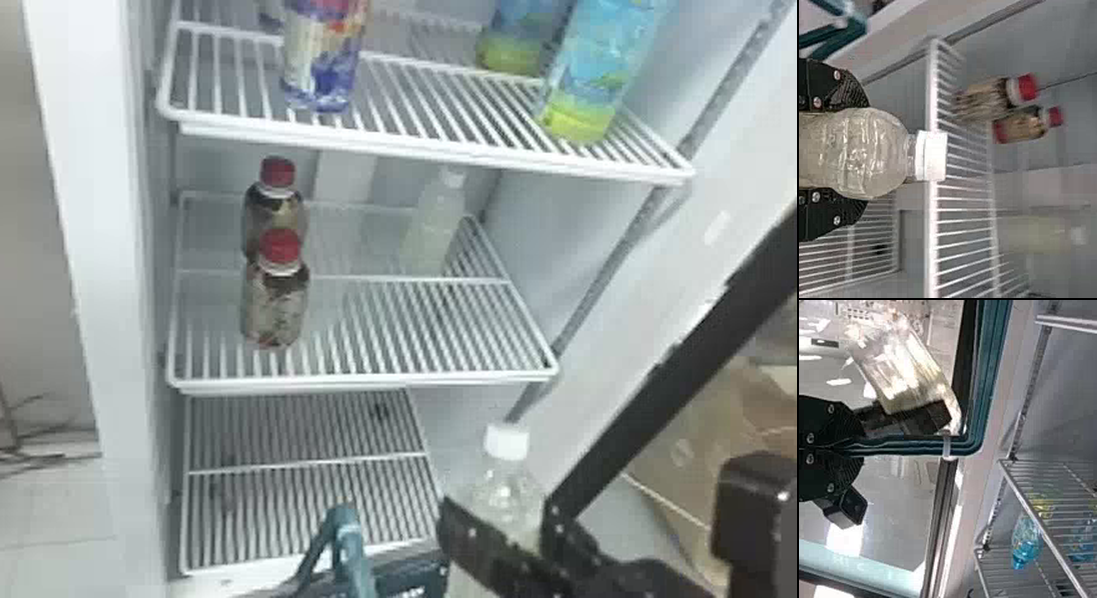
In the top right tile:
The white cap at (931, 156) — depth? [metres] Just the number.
0.154
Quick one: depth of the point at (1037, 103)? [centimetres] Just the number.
67.2
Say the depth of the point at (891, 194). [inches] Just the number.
35.9
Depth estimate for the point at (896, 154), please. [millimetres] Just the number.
150
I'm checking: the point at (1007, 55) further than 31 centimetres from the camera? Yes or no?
Yes.
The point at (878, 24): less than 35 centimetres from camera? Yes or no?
No.
